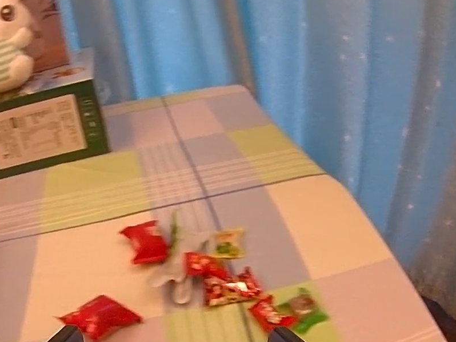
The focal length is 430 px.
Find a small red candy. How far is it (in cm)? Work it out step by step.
Position in the image: (102, 317)
Endpoints: (92, 300), (107, 335)
Apparent span = sqrt((107 - 92)**2 + (335 - 300)**2) = 38 px
Physical span ~ 3.5 cm
Distance from the camera = focal length * physical span / apparent span = 430 * 3.5 / 38 = 39.6 cm
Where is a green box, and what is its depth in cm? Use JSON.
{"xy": [51, 123], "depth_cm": 63.1}
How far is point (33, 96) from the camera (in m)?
0.603
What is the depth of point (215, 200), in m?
0.536
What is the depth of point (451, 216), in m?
1.036
